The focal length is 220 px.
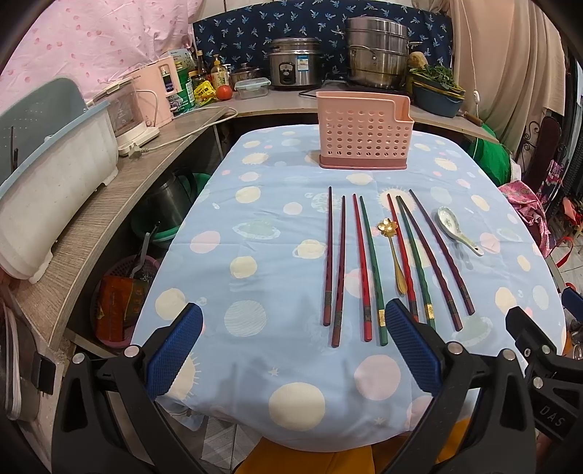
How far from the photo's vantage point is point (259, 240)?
0.312 m

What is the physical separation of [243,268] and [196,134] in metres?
0.418

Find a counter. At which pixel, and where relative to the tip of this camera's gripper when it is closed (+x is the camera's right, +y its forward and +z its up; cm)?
(109, 204), offset (-33.5, 17.7, 9.3)

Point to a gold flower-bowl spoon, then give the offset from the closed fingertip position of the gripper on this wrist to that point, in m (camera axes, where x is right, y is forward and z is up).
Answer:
(394,255), offset (0.134, 0.143, 0.010)

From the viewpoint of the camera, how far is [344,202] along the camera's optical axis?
13.80 inches

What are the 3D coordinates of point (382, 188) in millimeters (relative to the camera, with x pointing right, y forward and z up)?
(160, 367, 85)

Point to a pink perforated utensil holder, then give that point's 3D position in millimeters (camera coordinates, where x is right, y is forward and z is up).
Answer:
(363, 137), at (131, 371, 183)

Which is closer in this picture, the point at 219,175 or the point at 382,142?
the point at 382,142

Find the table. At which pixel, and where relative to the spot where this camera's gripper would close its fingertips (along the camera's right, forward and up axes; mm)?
(255, 219), offset (-56, 212, 61)

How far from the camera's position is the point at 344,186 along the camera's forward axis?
38.2 cm

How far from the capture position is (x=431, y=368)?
0.060m

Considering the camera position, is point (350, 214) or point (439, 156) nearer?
point (350, 214)

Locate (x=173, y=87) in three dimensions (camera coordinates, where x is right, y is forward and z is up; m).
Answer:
(-0.412, 0.572, 0.518)

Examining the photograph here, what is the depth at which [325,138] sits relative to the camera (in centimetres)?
38.9

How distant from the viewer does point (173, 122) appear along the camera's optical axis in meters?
0.617

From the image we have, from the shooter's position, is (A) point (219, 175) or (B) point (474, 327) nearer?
(B) point (474, 327)

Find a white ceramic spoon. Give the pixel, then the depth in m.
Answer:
(456,230), 0.287 m

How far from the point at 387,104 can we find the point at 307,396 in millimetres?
434

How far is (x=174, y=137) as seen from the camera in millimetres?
493

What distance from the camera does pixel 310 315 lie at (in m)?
0.230

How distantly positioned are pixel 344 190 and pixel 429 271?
0.197 m

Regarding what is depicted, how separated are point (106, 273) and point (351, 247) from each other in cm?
68.1
